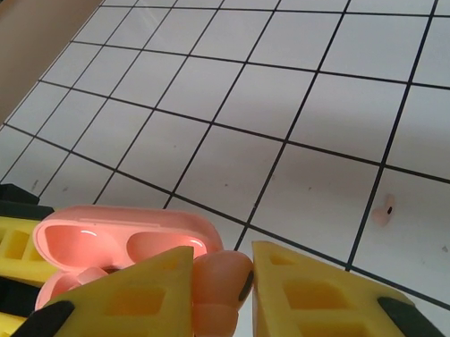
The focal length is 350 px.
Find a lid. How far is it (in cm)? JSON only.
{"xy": [80, 237], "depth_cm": 11.2}
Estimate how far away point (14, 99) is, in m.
0.663
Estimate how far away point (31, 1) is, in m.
0.690
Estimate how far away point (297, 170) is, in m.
0.362
